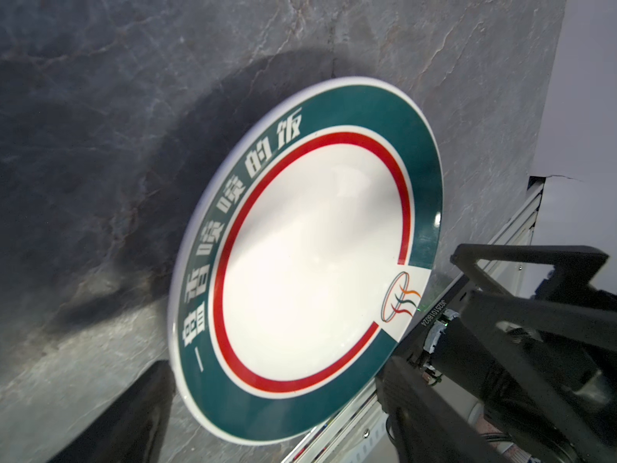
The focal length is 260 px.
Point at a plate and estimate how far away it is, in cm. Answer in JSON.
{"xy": [311, 240], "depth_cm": 15.0}
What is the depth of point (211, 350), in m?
0.123
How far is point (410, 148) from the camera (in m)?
0.160
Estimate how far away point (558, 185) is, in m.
0.398
